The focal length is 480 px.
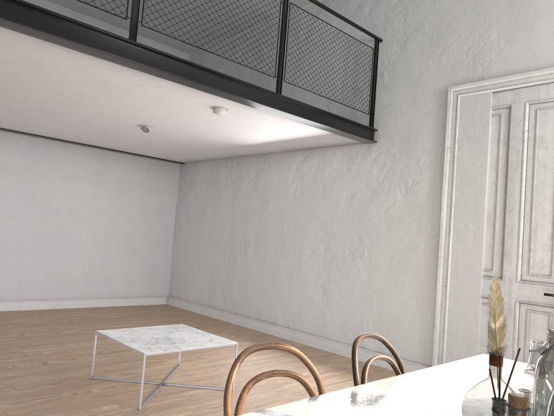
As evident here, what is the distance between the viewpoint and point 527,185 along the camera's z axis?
428cm

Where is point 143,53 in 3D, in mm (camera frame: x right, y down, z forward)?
(-977, -1158, 3513)

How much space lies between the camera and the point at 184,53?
27.9ft

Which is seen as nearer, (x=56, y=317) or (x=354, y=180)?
(x=354, y=180)

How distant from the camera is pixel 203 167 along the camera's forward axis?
26.0 ft

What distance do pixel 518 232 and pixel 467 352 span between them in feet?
3.99

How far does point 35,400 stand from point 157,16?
568cm

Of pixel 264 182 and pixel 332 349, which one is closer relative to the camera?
pixel 332 349

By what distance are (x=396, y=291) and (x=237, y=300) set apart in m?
2.68

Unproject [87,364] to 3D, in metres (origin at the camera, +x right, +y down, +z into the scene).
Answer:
(-1.73, 1.39, 4.37)

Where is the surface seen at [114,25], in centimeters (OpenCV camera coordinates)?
(-257, -295, 761)

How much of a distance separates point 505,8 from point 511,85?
776 millimetres

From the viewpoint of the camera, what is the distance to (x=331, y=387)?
14.0 feet

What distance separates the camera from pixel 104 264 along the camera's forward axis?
756 cm

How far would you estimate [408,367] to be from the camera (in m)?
4.88

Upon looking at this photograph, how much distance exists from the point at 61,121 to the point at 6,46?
8.01ft

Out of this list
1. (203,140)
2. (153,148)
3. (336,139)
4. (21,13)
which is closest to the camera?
(21,13)

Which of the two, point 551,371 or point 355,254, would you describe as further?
point 355,254

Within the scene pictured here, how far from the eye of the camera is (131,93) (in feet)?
14.1

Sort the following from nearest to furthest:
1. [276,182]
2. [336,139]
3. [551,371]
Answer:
[551,371], [336,139], [276,182]

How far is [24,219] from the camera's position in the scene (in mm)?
6758

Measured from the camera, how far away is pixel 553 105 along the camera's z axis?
4.19 meters

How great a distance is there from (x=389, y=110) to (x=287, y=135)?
1181 mm
